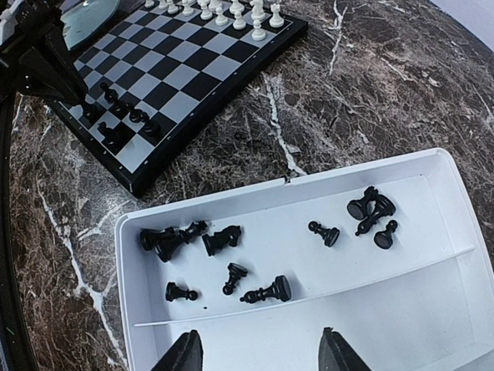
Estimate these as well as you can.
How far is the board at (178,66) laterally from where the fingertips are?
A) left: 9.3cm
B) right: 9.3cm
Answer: A) left: 9.3cm
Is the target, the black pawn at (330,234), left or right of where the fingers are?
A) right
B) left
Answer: A) right
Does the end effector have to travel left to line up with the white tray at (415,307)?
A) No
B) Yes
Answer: A) No
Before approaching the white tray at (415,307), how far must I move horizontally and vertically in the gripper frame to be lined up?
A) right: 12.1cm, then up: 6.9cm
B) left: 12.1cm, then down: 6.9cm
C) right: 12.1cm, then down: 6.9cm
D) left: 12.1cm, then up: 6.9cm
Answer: C) right: 12.1cm, then down: 6.9cm
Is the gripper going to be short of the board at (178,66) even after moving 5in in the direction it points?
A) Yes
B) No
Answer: A) Yes
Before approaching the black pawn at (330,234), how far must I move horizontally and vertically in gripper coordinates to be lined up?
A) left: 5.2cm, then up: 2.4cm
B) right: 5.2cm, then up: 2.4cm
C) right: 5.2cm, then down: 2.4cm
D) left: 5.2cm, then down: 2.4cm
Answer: C) right: 5.2cm, then down: 2.4cm
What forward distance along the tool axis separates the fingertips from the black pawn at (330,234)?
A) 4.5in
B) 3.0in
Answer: A) 4.5in
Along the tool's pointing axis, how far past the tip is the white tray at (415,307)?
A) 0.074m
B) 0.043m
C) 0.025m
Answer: A) 0.074m
